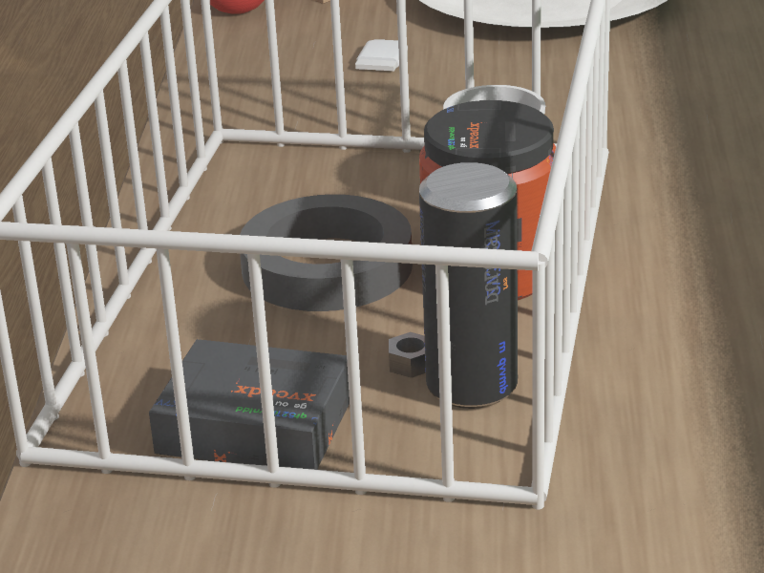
Which one is farther, camera-wise: the box at (238, 405) or the point at (186, 194)? Answer in JSON.
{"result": "point at (186, 194)"}
The point at (313, 311) vs the point at (51, 505): is the first one farther from the camera? Answer in JSON.
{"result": true}
Range to the point at (294, 49), in m? Answer in JSON.
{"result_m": 1.466}
How far into the scene is the nut at (407, 354), counting from the camera, in m? Answer in JSON.
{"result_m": 1.033}
